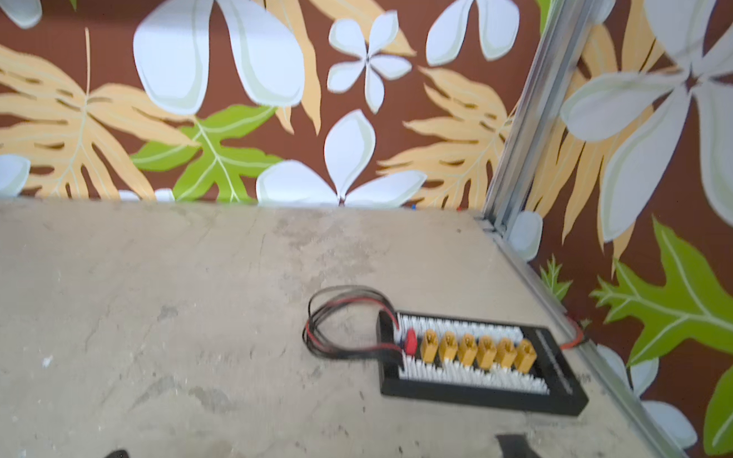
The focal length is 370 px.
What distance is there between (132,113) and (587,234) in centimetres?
53.0

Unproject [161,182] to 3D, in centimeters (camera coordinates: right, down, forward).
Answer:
(-26.9, -5.7, 46.3)

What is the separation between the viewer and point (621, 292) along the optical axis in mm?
396

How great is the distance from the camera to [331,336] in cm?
29.8

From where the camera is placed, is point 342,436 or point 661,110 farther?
point 661,110

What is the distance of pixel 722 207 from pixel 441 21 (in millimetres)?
299

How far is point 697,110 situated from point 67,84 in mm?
599

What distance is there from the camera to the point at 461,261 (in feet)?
1.386

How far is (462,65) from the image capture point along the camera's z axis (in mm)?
477

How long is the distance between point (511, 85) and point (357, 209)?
23.4 cm

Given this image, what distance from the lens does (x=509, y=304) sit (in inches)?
14.70

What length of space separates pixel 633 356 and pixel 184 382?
39.7 centimetres

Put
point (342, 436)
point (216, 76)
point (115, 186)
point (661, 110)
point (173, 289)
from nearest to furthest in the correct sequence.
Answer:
1. point (342, 436)
2. point (173, 289)
3. point (661, 110)
4. point (216, 76)
5. point (115, 186)

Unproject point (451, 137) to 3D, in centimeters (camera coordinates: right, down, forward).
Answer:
(10.7, -10.9, 51.7)

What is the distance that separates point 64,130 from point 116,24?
136 mm

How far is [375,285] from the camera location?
36.4 centimetres

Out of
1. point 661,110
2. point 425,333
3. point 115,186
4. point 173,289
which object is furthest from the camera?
point 115,186

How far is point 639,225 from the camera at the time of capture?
383 millimetres

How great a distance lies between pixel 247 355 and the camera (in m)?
0.270

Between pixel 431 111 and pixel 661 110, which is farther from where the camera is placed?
pixel 431 111

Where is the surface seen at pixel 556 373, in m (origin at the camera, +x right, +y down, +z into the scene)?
(0.135, 0.098, 0.284)

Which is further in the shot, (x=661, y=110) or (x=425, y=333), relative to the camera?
(x=661, y=110)

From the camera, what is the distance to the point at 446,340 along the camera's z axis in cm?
28.8
